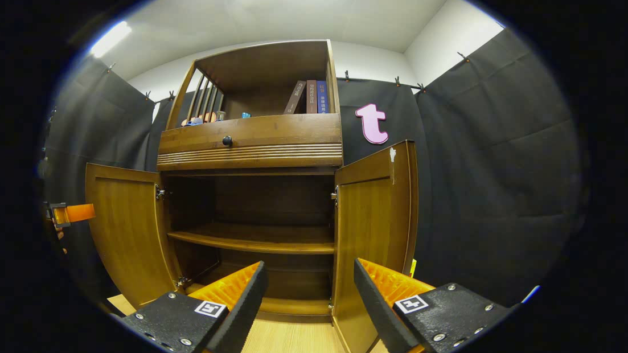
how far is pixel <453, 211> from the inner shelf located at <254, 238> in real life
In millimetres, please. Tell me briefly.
The distance is about 955 mm.
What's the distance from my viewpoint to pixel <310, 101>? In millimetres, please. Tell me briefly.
About 638 mm from the camera.
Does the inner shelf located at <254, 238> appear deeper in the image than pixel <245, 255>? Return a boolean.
False
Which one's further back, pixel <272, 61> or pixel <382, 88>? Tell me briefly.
I'd go with pixel <382, 88>.
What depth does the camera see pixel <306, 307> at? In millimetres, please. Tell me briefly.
Pixel <306, 307> sits about 461 mm away.
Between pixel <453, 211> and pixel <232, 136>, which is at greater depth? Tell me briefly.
I'd go with pixel <453, 211>.
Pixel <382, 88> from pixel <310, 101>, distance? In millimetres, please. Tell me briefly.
Approximately 744 mm.
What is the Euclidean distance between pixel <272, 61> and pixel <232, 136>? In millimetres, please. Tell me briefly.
It's about 505 mm.
